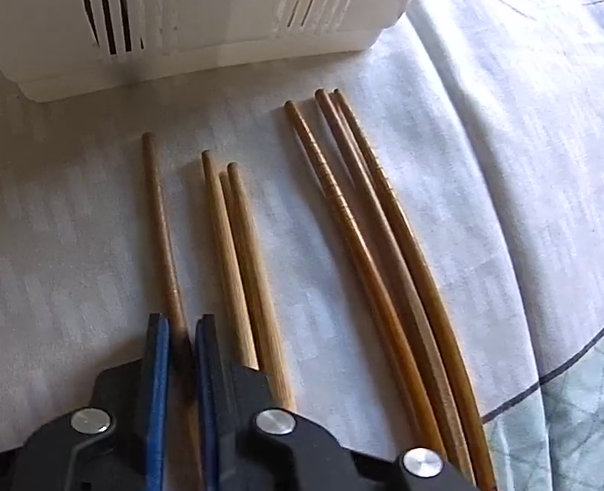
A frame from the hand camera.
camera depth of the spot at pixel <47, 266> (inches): 4.7
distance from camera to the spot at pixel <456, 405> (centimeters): 14.2
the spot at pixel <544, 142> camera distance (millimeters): 182
